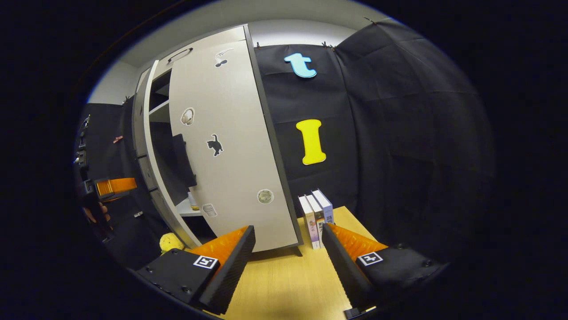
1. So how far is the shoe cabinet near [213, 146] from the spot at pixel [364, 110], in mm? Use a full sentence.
Taking depth into account, the shoe cabinet near [213, 146] and the spot at pixel [364, 110] are 876 mm apart.
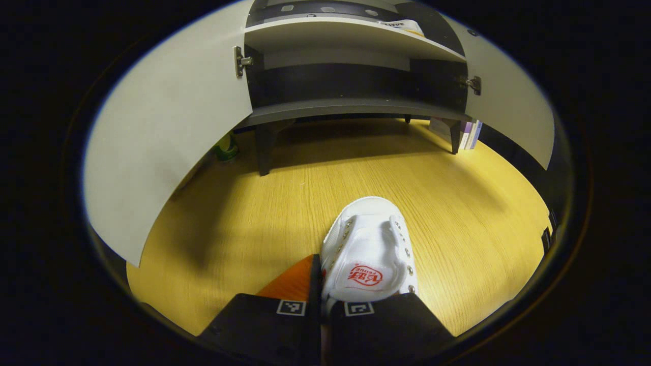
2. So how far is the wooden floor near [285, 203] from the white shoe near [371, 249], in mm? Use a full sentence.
Taking depth into account, the wooden floor near [285, 203] and the white shoe near [371, 249] are 156 mm apart.
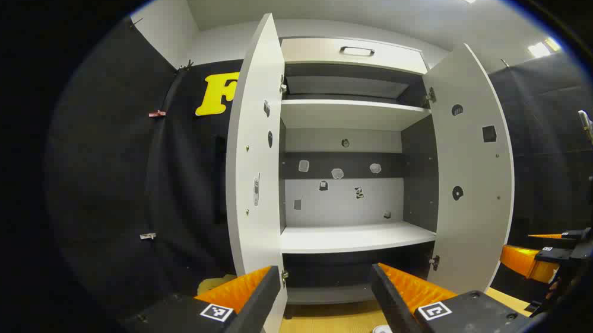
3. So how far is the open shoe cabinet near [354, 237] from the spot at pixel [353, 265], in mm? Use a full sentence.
Taking depth into account, the open shoe cabinet near [354, 237] and the spot at pixel [353, 265] are 231 mm apart.
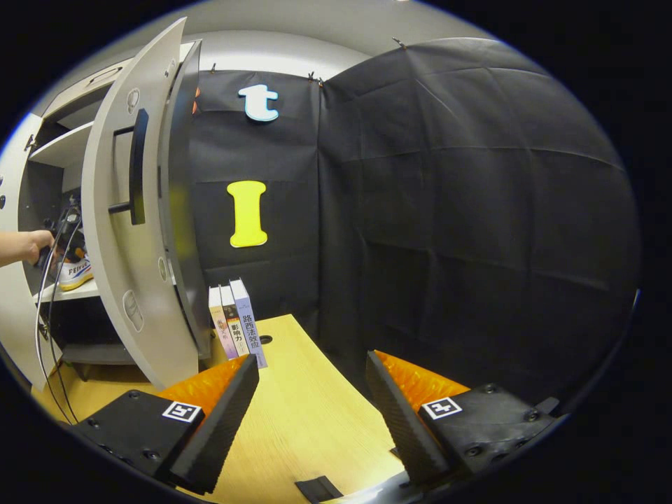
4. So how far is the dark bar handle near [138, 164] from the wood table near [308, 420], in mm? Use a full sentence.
Taking depth into account, the dark bar handle near [138, 164] and the wood table near [308, 420] are 560 mm apart.
